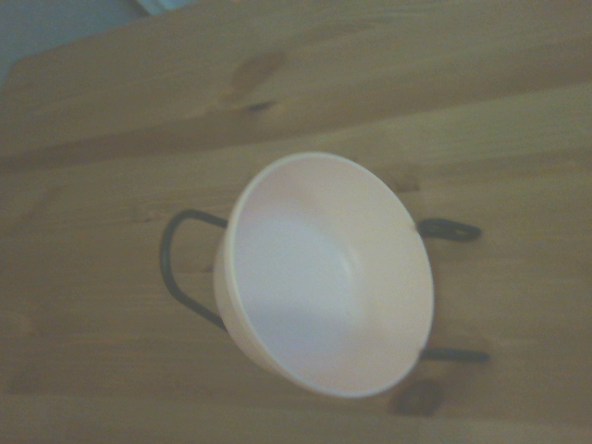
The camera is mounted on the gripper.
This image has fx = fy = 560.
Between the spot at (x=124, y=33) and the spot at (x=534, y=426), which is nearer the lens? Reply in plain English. The nearer one is the spot at (x=534, y=426).
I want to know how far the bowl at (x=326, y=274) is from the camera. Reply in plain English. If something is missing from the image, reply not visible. I'd estimate 325 millimetres.
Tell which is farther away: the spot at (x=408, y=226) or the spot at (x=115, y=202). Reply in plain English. I think the spot at (x=115, y=202).
